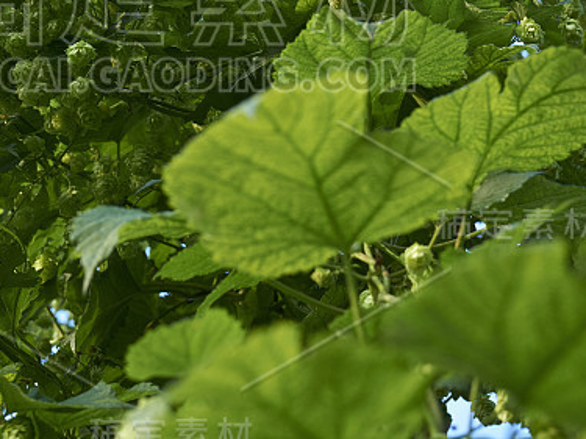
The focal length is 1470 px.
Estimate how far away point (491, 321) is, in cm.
39.8
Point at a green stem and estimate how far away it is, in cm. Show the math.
Pixel: (353, 297)
Endpoints: (346, 256), (361, 339)
Size in the image = sqrt((361 - 346)**2 + (339 - 256)**2) = 84 px
Physical size ~ 2.8 cm
Depth = focal length * physical size / size in the image = 1470 * 2.8 / 84 = 49.0 cm
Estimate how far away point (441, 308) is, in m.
0.398
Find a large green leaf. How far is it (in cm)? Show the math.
Pixel: (308, 180)
Endpoints: (167, 192), (474, 167)
Size in the image = sqrt((474 - 167)**2 + (192 - 167)**2) = 308 px
Physical size ~ 10.1 cm
Depth = focal length * physical size / size in the image = 1470 * 10.1 / 308 = 48.2 cm
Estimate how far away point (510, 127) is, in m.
0.605
